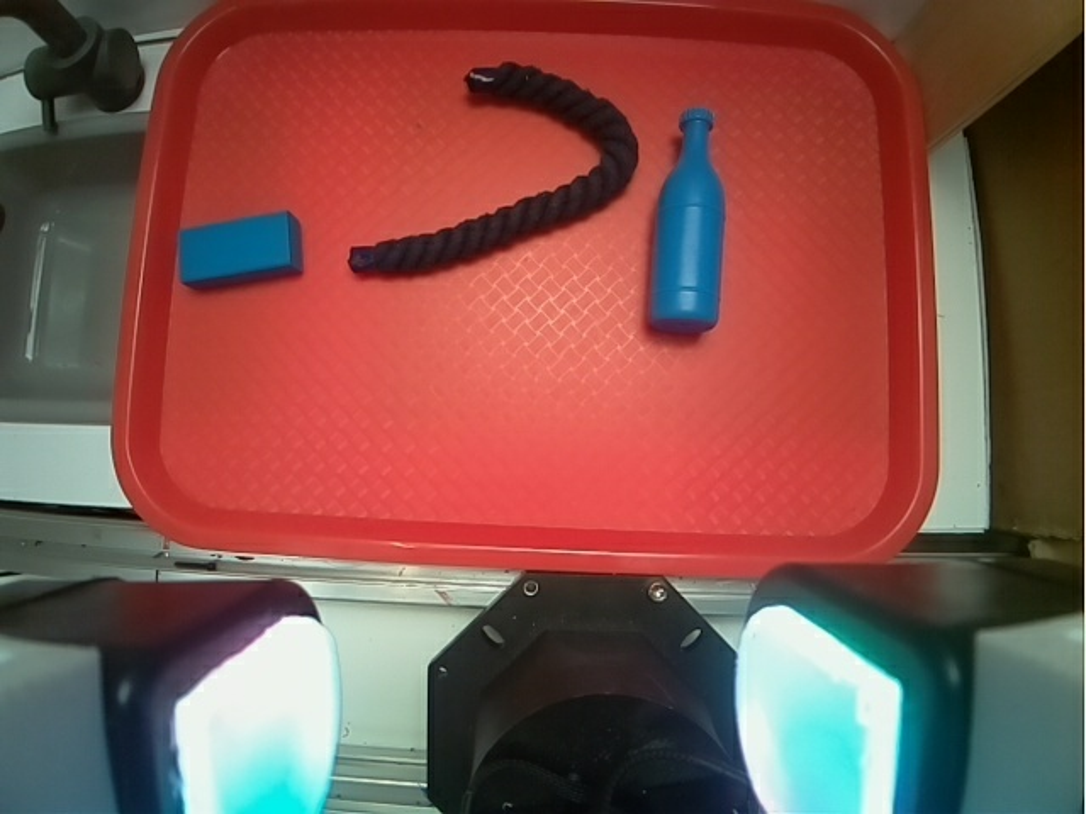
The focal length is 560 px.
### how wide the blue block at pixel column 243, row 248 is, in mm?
About 32 millimeters.

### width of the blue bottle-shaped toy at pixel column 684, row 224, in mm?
About 32 millimeters, judging by the image.

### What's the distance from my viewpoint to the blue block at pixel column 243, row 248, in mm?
Maybe 279 millimeters.

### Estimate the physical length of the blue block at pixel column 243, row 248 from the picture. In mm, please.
It comes to about 66 millimeters.

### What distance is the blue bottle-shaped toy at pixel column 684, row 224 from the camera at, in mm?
Approximately 265 millimeters.

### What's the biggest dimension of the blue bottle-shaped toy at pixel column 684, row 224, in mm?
I make the blue bottle-shaped toy at pixel column 684, row 224 about 114 millimeters.

